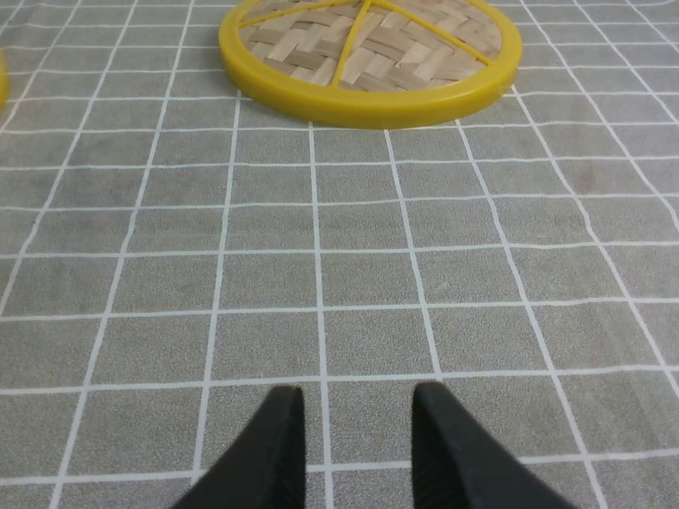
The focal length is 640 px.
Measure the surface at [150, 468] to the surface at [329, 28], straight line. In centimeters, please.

33.2 cm

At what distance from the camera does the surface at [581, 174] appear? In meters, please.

0.372 m

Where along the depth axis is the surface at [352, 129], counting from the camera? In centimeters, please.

40.7 cm

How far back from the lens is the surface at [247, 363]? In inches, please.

10.5 in

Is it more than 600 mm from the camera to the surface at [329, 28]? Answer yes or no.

no

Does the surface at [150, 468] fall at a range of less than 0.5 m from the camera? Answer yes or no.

yes

